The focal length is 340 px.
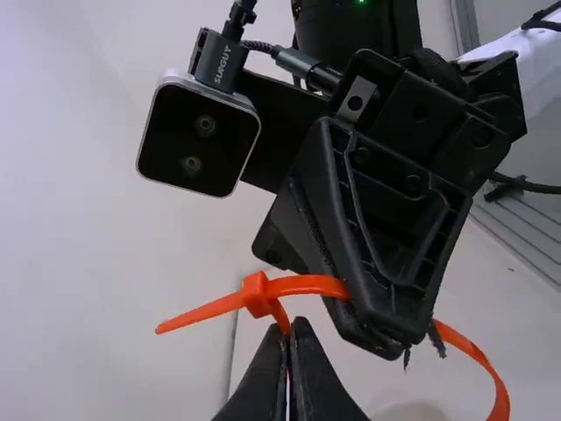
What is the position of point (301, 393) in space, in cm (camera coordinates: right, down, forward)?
(0.2, 3.2, 6.0)

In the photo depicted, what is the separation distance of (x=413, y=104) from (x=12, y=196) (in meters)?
0.50

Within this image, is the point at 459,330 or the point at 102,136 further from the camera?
the point at 102,136

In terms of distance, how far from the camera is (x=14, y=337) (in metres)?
0.37

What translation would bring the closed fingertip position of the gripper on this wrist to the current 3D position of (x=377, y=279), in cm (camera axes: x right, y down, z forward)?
(2.0, -1.9, -1.6)

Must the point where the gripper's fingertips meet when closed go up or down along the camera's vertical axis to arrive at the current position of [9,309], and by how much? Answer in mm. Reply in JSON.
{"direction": "down", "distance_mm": 71}

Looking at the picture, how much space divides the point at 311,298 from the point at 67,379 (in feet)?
1.88

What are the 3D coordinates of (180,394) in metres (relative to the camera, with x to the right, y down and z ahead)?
(-0.188, 0.315, 0.592)

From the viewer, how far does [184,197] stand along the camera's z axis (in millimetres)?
942

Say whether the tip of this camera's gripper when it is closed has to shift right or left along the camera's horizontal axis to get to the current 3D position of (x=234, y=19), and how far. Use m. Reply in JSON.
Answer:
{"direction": "left", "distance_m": 0.020}

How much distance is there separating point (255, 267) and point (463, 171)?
3.217 feet

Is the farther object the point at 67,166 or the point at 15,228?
the point at 67,166

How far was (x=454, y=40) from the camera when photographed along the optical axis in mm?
817

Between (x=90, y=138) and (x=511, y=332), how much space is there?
0.83m

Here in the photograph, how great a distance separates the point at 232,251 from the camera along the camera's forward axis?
3.419ft

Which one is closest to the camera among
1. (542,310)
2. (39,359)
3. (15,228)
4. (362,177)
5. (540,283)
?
(362,177)

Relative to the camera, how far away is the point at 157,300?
63.8 centimetres

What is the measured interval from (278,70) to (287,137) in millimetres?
741

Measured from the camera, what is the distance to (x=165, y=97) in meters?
0.12

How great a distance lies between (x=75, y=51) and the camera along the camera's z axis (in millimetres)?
706

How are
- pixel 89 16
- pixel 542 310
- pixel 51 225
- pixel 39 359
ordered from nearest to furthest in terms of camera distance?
pixel 39 359, pixel 51 225, pixel 542 310, pixel 89 16

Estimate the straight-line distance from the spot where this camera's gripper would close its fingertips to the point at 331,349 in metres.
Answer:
0.67

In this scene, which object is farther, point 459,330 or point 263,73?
point 263,73

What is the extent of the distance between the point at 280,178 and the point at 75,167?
1.763 ft

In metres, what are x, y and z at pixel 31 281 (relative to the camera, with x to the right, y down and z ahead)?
(-0.311, 0.082, 0.410)

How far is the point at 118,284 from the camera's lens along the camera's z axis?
0.55 meters

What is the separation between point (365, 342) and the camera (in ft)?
0.23
